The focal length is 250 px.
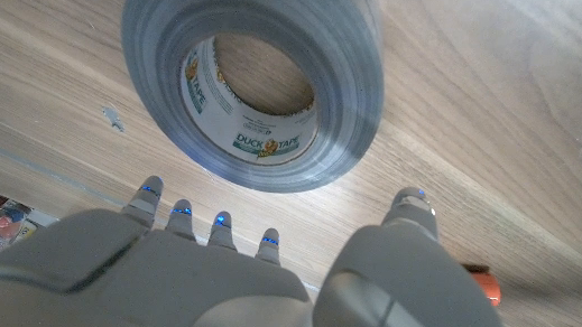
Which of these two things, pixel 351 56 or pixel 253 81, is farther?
pixel 253 81

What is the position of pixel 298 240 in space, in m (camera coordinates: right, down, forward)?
(0.011, 0.097, 0.332)

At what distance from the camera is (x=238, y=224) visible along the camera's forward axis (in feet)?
1.07

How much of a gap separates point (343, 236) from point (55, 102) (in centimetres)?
31.9

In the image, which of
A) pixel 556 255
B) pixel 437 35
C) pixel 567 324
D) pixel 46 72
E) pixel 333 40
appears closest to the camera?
pixel 333 40

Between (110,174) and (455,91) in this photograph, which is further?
(110,174)

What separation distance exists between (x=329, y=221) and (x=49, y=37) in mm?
279

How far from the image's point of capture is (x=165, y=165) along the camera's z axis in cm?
26.2

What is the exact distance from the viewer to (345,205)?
0.854ft

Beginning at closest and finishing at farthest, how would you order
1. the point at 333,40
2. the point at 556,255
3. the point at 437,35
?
the point at 333,40
the point at 437,35
the point at 556,255

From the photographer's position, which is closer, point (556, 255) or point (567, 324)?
point (556, 255)

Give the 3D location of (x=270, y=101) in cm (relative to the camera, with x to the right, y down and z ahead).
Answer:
(-1.5, -4.1, 18.2)

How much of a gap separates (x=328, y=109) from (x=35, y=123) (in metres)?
0.31

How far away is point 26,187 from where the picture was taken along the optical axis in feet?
1.21

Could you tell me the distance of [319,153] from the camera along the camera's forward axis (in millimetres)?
143

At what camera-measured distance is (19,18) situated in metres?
0.17

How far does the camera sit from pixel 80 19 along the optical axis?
6.54 inches

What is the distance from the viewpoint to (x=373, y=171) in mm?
217

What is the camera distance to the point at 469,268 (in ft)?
1.02

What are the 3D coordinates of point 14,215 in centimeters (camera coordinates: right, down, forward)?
(-53.4, 9.4, 46.6)

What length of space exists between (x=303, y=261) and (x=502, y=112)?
301 millimetres

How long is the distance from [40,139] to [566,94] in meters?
0.45

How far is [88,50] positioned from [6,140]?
21.9cm
